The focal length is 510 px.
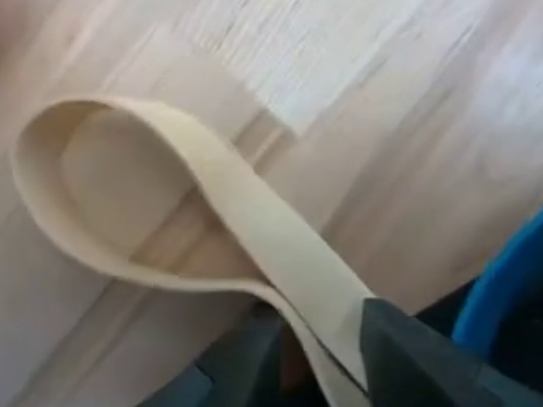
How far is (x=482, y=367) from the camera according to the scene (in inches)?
2.81

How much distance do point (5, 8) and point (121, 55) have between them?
0.030 metres

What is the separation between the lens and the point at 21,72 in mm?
120

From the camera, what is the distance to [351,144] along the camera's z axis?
0.365ft

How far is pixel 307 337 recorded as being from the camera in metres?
0.097

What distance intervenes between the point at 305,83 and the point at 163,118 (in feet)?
0.104

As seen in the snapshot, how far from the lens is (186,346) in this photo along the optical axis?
114 millimetres

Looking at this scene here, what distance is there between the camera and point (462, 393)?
0.064 metres

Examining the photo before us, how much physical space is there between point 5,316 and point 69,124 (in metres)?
0.048

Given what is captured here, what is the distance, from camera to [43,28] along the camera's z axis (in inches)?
4.73

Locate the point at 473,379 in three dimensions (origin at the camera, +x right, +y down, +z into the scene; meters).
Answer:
(0.028, 0.024, 0.067)

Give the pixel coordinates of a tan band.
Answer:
(202, 208)

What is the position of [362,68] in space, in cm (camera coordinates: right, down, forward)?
(2.0, -2.9, 11.2)

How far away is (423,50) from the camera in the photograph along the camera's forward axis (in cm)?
11.0

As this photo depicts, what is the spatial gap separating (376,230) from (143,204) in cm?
5.2
